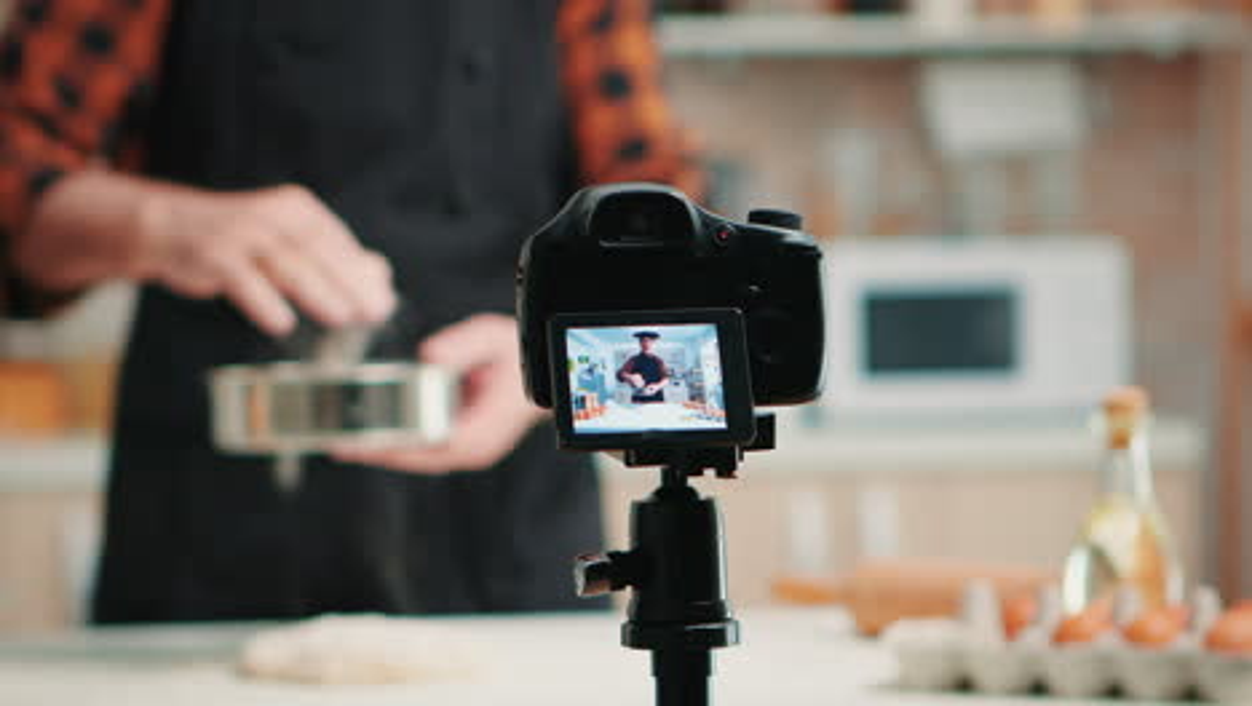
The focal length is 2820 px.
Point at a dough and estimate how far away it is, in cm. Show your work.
Pixel: (359, 651)
Edges: (242, 656), (480, 651)
Apparent size = sqrt((480 - 242)^2 + (656 - 651)^2) = 238 px
True size ≈ 14.9 cm
Distance from the camera = focal length * true size / apparent size = 2820 * 14.9 / 238 = 176.5 cm
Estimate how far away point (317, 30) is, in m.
2.315
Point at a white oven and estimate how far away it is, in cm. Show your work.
Pixel: (975, 324)
Edges: (827, 332), (1130, 316)
Apparent size = sqrt((1130 - 827)^2 + (332 - 316)^2) = 303 px
True size ≈ 41.2 cm
Distance from the camera = focal length * true size / apparent size = 2820 * 41.2 / 303 = 383.4 cm
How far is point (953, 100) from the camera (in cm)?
413.4
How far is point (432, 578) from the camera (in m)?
2.359
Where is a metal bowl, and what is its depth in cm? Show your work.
Pixel: (330, 405)
Edges: (215, 410), (458, 402)
Apparent size = sqrt((458 - 215)^2 + (410 - 402)^2) = 243 px
True size ≈ 16.6 cm
Distance from the camera = focal length * true size / apparent size = 2820 * 16.6 / 243 = 192.6 cm
